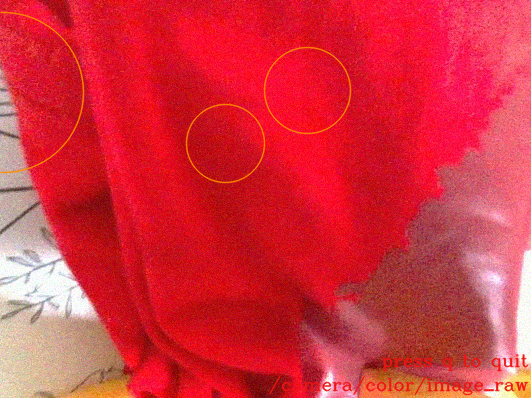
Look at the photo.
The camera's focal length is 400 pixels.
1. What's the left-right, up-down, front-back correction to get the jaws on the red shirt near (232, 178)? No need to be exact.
Left: 6 mm; up: 51 mm; back: 3 mm.
